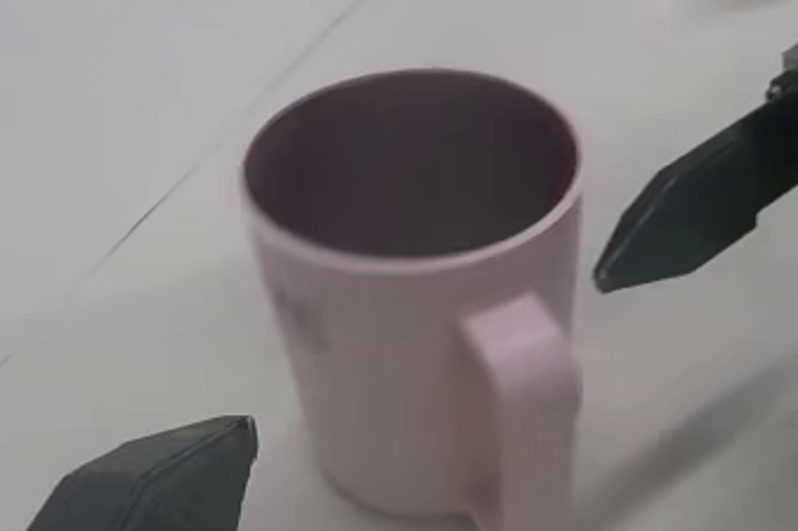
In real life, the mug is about 11.8 centimeters long.
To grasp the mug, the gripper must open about 7.1 centimeters.
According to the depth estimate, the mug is 20.9 centimeters from the camera.
